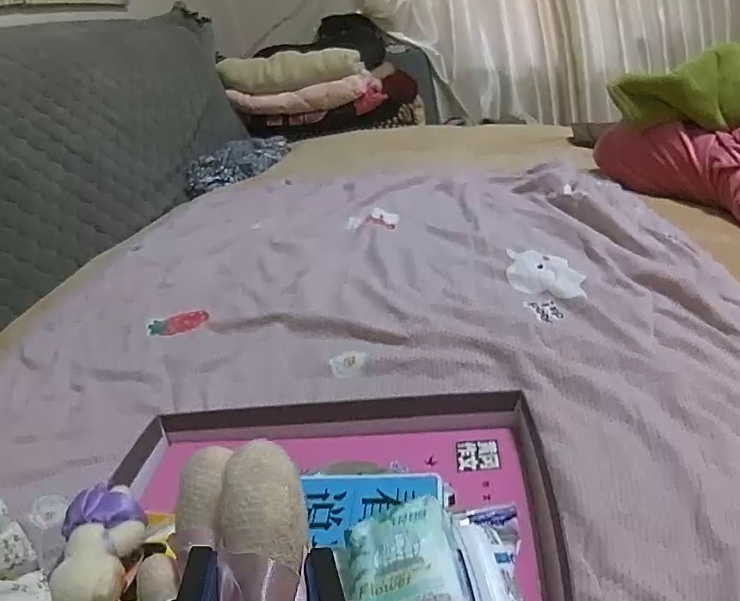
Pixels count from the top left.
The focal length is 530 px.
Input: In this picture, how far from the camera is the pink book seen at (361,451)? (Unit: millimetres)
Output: roughly 383 mm
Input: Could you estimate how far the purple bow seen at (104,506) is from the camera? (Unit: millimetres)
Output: roughly 281 mm
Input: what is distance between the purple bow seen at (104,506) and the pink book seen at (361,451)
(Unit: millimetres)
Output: roughly 189 mm
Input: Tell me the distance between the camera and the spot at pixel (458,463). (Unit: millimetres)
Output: roughly 358 mm
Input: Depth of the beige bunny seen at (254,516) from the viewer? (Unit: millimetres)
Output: roughly 107 mm
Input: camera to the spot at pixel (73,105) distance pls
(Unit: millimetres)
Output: roughly 984 mm
